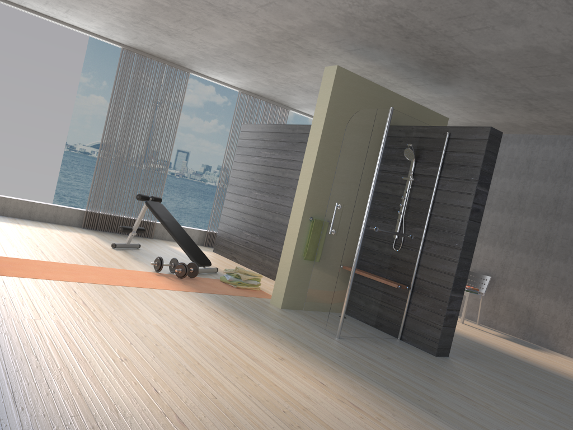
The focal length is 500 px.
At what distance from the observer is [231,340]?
358 centimetres

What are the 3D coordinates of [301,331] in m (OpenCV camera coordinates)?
(0.13, 1.01, 4.32)

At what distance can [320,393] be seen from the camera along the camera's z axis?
2951 mm

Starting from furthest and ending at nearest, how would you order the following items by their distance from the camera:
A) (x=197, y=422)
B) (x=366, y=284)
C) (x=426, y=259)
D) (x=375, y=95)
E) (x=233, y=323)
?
(x=375, y=95) → (x=426, y=259) → (x=366, y=284) → (x=233, y=323) → (x=197, y=422)

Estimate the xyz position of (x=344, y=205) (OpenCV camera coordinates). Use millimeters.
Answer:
(538, -85, 4570)

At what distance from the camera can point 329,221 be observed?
4705 mm

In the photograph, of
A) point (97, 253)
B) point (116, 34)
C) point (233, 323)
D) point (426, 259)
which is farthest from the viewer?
point (116, 34)

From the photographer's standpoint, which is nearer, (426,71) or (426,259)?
(426,259)

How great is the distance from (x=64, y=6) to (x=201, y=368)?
16.8 ft

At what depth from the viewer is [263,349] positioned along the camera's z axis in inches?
140

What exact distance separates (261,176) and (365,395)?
4.66m

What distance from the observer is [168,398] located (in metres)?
2.42

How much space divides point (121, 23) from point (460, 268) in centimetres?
494

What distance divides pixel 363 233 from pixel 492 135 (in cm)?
150

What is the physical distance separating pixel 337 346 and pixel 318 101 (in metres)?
2.48

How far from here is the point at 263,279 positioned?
6.56m

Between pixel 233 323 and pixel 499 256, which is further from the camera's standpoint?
pixel 499 256

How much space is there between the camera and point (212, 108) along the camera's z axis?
3667cm

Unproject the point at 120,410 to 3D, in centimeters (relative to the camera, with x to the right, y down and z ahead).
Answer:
(-74, 86, 219)

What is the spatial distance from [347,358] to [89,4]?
4.84m

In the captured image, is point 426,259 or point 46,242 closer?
point 426,259

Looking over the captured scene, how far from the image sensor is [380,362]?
12.8 feet

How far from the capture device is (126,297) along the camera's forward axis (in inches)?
162
